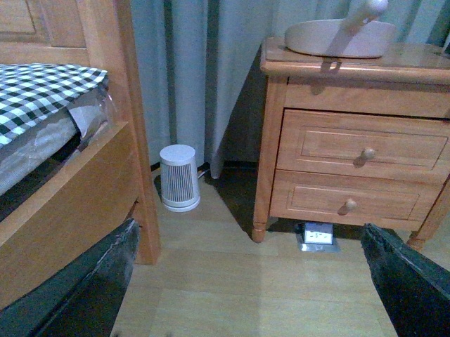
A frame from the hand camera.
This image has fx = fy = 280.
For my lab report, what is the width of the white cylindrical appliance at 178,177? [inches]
Somewhere near 4.7in.
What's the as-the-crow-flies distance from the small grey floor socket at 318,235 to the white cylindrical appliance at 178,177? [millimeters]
Straight line: 451mm.
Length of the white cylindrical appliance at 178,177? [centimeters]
I make the white cylindrical appliance at 178,177 about 21.9cm.
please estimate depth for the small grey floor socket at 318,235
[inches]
Roughly 31.9in.
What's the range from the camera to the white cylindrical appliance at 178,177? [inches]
It's 34.1in away.
